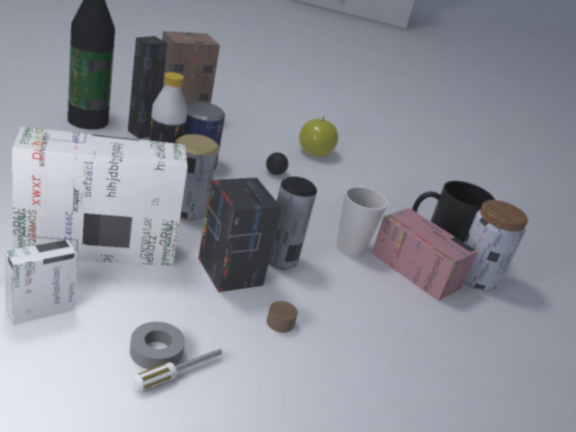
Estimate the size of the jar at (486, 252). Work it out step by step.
Physical size ≈ 14.3 cm
Opposite edges: (471, 287), (509, 203)
Size in the image = √((509 - 471)² + (287 - 203)²) = 92 px
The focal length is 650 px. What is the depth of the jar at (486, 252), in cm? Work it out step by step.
Distance from the camera = focal length · physical size / size in the image = 650 · 14.3 / 92 = 101.0 cm
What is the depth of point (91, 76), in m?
1.167
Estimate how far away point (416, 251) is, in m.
0.988
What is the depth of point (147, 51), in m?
1.144
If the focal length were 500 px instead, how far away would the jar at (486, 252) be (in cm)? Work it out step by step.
Distance from the camera = focal length · physical size / size in the image = 500 · 14.3 / 92 = 77.7 cm
